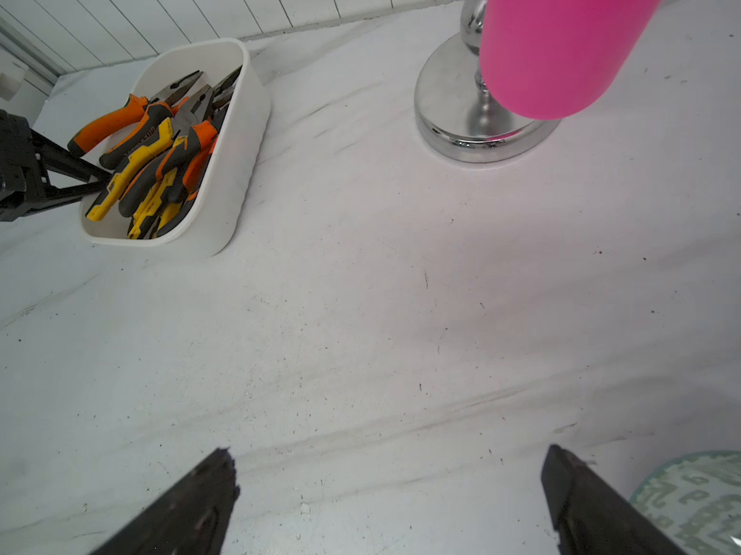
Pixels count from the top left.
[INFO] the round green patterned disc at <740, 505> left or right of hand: right
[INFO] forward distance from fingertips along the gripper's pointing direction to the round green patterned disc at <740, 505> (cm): 4.8
